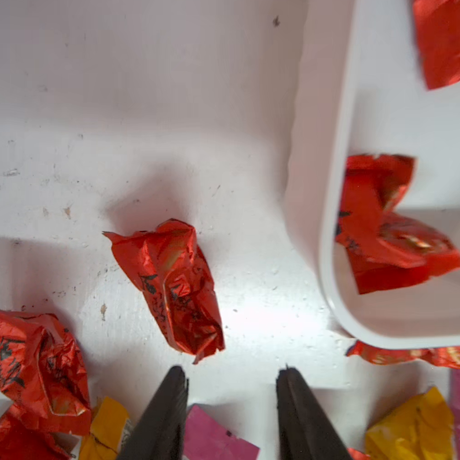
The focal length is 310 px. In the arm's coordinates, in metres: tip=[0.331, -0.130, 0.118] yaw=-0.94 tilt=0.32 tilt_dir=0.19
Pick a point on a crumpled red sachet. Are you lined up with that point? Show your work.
Crumpled red sachet: at (170, 288)
Spot straight below the gripper: (208, 275)
Offset right in the picture ≈ -0.021 m
Offset up in the picture ≈ 0.000 m
Picture right, in the arm's axes = (cos(yaw), sin(yaw)) = (cos(-0.94), sin(-0.94)) = (0.590, -0.808)
Picture up, in the arm's axes = (-sin(yaw), cos(yaw)) = (0.808, 0.590)
Move = offset right × picture right + offset up × picture up = -0.021 × (0.590, -0.808) + 0.000 × (0.808, 0.590) = (-0.012, 0.017) m
New position = tip + move = (0.331, -0.130) + (-0.012, 0.017) = (0.319, -0.113) m
Length of the move = √((-0.012)² + 0.017²) = 0.021 m
Lined up (within 0.02 m)? 0.021 ≥ 0.02, so no
